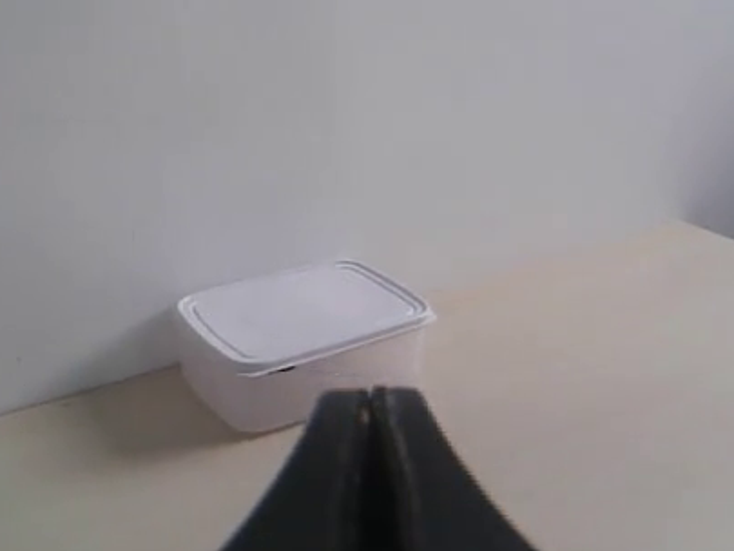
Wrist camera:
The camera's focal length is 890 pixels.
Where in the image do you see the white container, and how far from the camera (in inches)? 303,341, 26.2 inches
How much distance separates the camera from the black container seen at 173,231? I can't tell, because I don't see any black container.
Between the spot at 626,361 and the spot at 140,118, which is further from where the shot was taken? Comparing the spot at 626,361 and the spot at 140,118, the more distant object is the spot at 626,361.
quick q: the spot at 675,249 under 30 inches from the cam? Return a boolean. false
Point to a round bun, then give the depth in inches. I can't answer that: there isn't a round bun in the photo.
